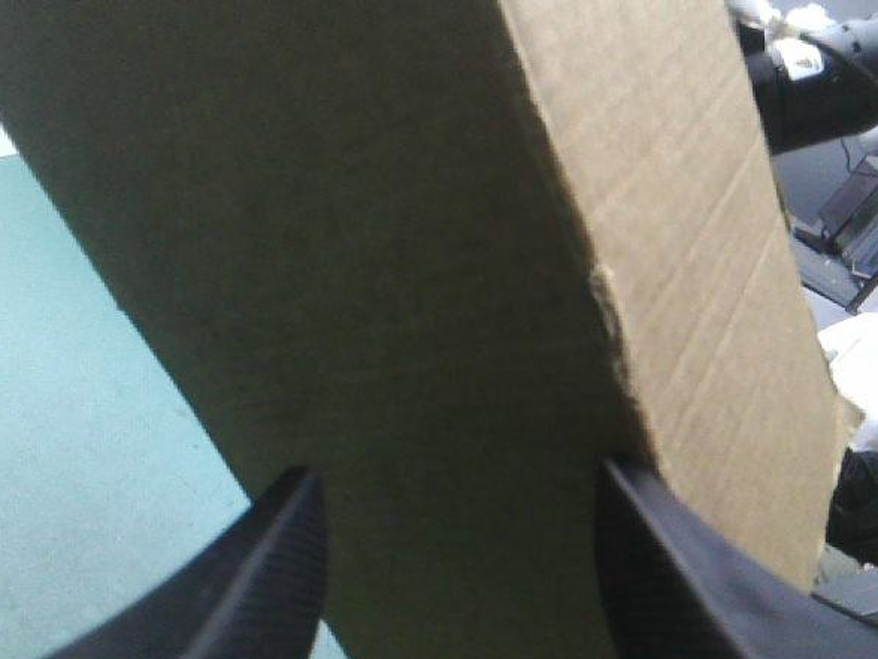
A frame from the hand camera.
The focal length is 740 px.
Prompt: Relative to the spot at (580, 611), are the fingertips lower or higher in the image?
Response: higher

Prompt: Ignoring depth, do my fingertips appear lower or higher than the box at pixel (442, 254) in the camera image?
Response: lower

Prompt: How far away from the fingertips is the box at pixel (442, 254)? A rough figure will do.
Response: 0.04 m

